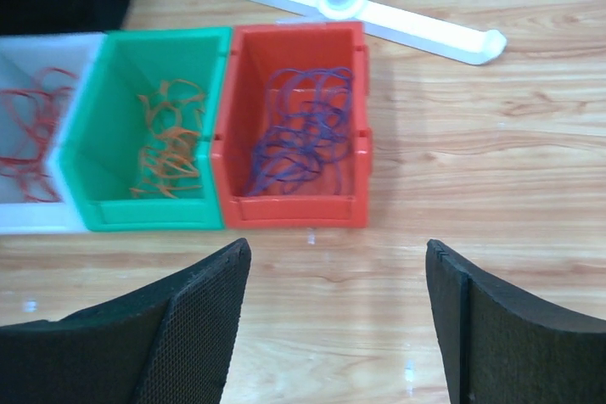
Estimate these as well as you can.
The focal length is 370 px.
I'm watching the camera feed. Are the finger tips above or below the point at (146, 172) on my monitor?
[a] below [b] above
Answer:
[a]
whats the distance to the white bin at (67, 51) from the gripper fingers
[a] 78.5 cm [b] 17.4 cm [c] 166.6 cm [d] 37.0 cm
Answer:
[d]
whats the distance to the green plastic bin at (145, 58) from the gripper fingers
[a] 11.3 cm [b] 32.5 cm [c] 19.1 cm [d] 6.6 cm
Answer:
[b]
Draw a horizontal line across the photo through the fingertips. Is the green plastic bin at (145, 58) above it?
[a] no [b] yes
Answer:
[b]
